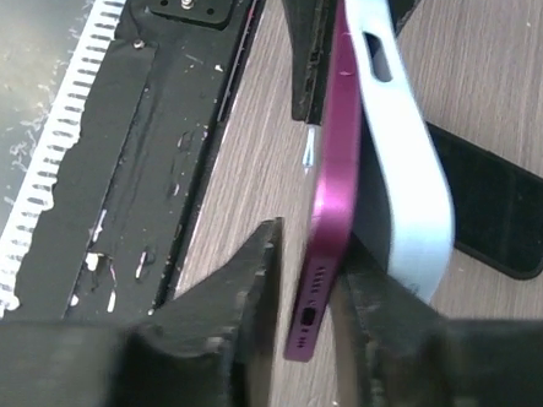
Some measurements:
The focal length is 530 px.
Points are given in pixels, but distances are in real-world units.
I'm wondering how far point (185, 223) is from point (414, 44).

The distance is about 23.1 centimetres.

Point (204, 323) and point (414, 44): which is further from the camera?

It would be point (414, 44).

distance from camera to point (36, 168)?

Its depth is about 42.0 centimetres.

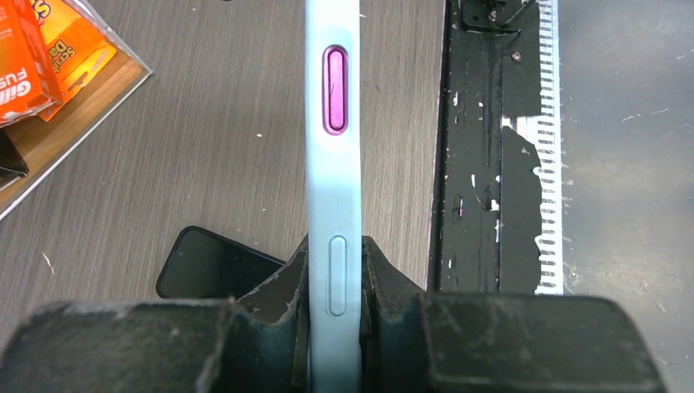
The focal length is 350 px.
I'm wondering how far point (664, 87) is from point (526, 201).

The distance is about 22.4 centimetres.

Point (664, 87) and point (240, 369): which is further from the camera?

It would be point (664, 87).

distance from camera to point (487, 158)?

Its depth is about 38.3 centimetres.

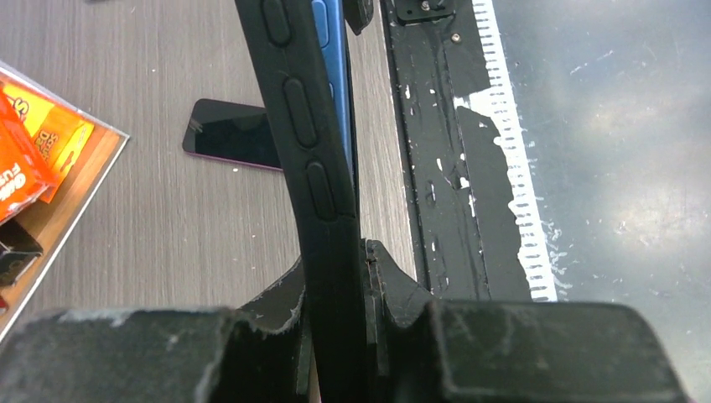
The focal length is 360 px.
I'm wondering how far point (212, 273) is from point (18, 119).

The distance is about 26.0 centimetres.

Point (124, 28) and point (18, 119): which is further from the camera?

It would be point (124, 28).

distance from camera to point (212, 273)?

Its depth is about 39.7 centimetres.

